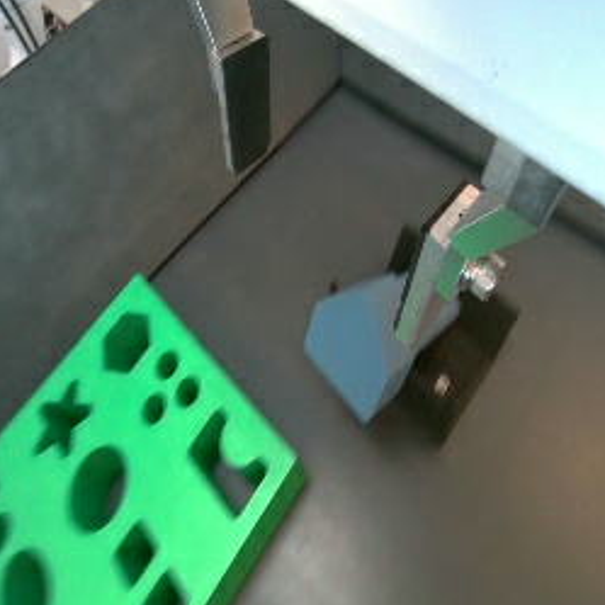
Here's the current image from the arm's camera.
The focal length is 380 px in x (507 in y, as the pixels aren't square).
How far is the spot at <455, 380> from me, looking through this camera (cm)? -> 33.7
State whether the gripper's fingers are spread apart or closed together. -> Spread apart
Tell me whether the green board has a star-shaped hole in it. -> Yes, the green board has a star-shaped hole.
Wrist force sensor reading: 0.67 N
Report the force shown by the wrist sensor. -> The wrist sensor reads 0.67 N.
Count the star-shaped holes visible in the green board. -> There is one star-shaped hole visible.
